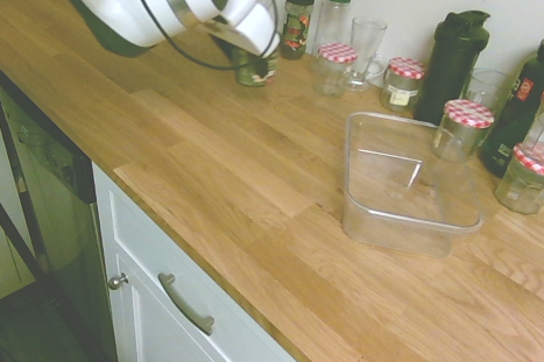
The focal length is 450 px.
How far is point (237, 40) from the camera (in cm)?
69.2
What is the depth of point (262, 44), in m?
0.66
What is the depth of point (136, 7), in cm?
51.6
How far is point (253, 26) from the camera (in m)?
0.63
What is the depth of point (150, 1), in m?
0.51
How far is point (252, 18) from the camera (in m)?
0.63
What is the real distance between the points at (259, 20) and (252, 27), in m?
0.01
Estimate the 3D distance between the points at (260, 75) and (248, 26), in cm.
16.0
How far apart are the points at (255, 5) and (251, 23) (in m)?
0.03
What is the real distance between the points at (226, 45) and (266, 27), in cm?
16.0
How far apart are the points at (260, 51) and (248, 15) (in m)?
0.06
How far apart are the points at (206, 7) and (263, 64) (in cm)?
25.9
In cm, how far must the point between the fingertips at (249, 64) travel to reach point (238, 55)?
3.1
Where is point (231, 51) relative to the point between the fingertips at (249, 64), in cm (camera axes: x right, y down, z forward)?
-3.3, -2.2, -0.5
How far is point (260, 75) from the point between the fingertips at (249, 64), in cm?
4.2
